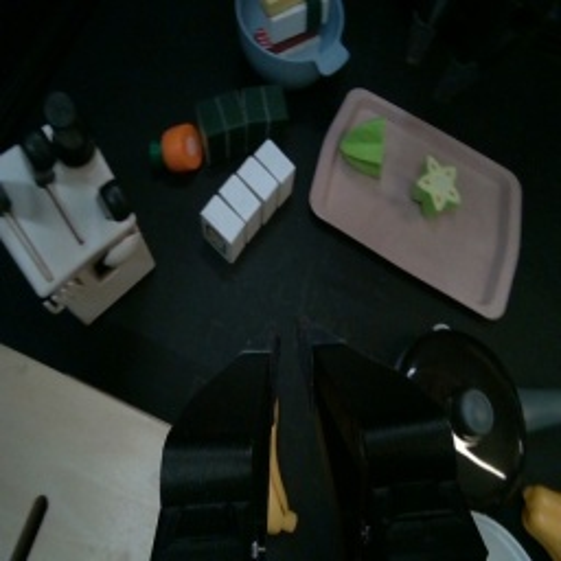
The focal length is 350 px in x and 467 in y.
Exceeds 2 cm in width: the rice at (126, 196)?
I can't find the rice in this picture.
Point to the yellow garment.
I can't spot any yellow garment.
